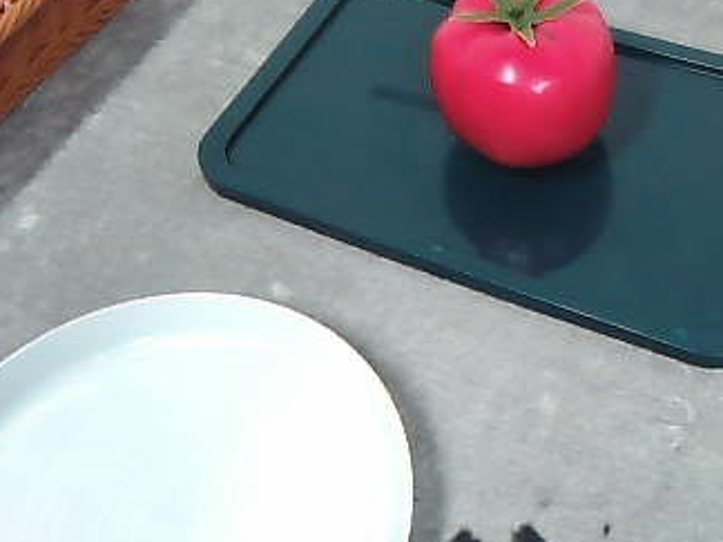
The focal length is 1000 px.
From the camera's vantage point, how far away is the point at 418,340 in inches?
16.01

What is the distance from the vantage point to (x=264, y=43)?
525 millimetres

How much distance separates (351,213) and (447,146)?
0.183 ft

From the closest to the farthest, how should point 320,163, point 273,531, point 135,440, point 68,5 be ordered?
1. point 273,531
2. point 135,440
3. point 320,163
4. point 68,5

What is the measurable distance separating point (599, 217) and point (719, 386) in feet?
0.303

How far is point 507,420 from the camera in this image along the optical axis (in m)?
0.379

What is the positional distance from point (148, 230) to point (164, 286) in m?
0.033

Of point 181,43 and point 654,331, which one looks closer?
point 654,331

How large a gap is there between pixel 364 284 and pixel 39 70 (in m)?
0.205

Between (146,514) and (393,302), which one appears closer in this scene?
(146,514)

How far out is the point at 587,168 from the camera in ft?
1.446

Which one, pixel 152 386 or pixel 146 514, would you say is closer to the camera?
pixel 146 514

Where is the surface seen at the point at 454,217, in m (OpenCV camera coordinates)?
(0.040, -0.023, 0.436)

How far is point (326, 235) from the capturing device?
0.446 meters

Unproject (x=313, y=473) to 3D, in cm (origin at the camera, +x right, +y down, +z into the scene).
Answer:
(-1.8, 7.5, 37.1)

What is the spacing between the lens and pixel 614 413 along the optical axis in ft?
1.223

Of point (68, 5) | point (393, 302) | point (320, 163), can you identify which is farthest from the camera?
point (68, 5)

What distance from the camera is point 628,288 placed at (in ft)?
1.310

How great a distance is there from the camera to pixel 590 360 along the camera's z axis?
38.8 cm

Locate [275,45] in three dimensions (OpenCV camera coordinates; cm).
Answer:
(-4.2, -11.3, 52.3)

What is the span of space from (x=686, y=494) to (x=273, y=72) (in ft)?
0.924

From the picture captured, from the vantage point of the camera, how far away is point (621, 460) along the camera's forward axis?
1.184 ft

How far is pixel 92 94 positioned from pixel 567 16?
24.2 cm
